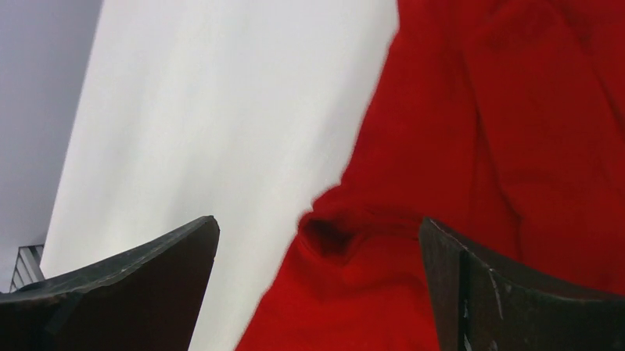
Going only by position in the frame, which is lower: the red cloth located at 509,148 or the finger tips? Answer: the finger tips
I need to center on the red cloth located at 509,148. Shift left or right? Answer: right
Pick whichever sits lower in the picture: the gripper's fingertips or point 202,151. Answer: the gripper's fingertips
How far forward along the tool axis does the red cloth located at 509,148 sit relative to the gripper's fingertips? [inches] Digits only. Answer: 1.2
